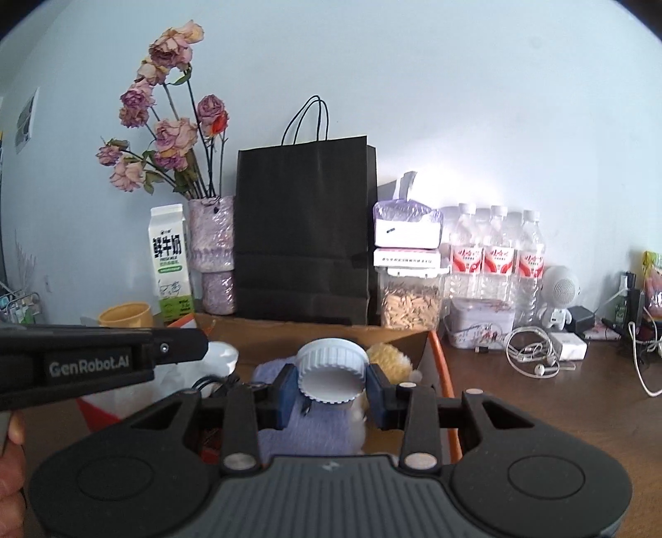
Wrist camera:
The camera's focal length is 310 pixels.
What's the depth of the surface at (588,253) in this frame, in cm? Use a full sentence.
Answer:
In this image, the depth of the surface at (588,253) is roughly 46.5 cm.
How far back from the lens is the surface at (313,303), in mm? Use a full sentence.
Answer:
The depth of the surface at (313,303) is 538 mm.
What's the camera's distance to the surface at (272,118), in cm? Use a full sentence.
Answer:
The z-distance from the camera to the surface at (272,118) is 56.5 cm.
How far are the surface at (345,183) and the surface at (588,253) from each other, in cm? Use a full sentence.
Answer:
distance from the surface at (345,183) to the surface at (588,253) is roughly 51.3 cm
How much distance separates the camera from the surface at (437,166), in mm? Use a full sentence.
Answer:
Seen from the camera, the surface at (437,166) lies at a depth of 513 mm.
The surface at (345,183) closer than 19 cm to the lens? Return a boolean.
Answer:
false
